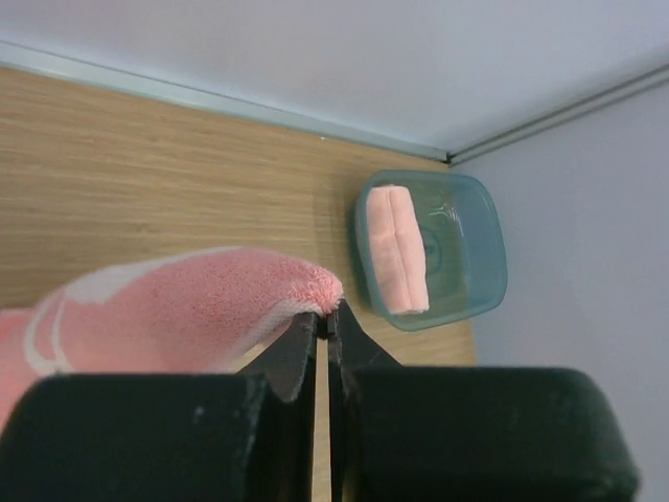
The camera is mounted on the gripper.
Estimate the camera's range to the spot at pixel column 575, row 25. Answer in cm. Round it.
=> Its depth is about 50 centimeters.
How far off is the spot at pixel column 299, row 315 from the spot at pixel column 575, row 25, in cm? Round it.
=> Somewhere around 57 centimeters.
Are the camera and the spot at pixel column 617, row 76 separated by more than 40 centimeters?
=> yes
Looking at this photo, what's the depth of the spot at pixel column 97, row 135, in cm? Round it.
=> About 46 centimeters.
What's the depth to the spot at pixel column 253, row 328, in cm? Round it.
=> 15 centimeters or so.
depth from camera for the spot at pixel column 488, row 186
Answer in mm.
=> Roughly 857 millimeters.
